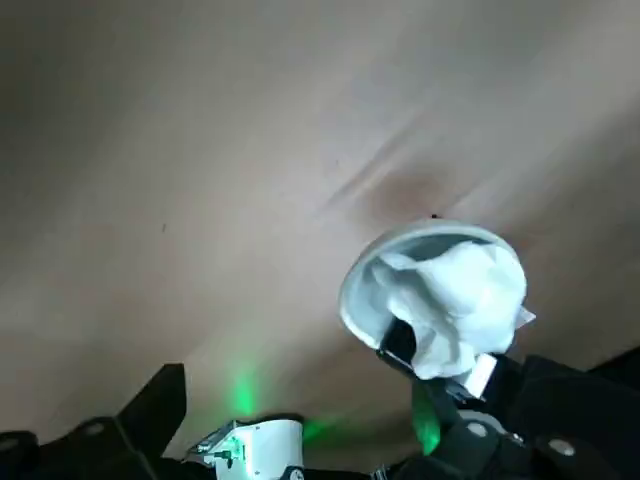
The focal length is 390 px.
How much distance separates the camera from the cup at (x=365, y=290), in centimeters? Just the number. 26
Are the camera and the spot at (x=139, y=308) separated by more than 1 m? no
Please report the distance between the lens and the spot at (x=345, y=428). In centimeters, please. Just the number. 92
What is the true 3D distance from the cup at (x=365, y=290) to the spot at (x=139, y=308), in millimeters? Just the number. 324
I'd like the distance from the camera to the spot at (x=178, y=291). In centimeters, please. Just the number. 46
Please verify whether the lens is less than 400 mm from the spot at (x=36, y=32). yes
